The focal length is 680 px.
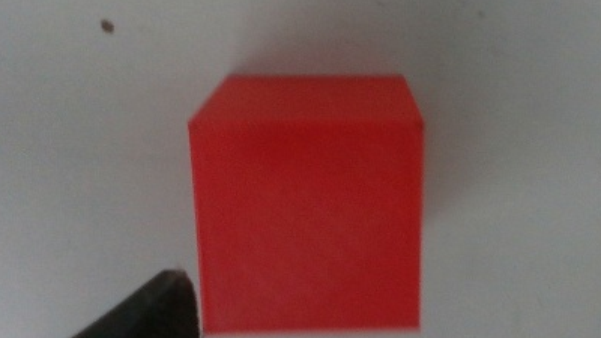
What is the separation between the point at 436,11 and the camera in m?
0.186

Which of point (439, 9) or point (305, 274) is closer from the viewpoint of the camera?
point (305, 274)

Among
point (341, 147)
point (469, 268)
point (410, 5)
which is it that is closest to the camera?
point (341, 147)

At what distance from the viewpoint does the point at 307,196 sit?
144 mm

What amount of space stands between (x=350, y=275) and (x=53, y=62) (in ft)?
0.345

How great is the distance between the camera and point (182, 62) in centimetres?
19.3

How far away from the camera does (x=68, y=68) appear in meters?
0.195

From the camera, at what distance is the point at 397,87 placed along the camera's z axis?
18.1 cm

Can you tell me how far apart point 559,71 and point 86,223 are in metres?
0.145

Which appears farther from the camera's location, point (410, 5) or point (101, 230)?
point (101, 230)

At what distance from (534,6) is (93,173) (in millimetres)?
135

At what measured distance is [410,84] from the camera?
0.192 metres

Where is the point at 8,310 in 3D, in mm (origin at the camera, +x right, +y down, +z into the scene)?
(-88, 42, 219)

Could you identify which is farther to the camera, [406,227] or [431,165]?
[431,165]

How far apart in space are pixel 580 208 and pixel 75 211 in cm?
15.1

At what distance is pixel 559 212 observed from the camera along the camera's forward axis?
0.202 metres

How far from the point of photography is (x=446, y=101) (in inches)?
7.63

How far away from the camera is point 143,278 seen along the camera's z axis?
0.698 feet

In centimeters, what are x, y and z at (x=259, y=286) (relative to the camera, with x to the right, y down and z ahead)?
(-0.9, 2.5, 15.0)

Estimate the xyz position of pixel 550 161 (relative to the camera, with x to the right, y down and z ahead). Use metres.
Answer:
(0.075, -0.002, 0.198)

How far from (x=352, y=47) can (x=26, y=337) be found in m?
0.134

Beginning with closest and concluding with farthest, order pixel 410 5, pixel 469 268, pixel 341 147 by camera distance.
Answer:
pixel 341 147 → pixel 410 5 → pixel 469 268

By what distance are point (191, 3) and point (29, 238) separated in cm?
8.5
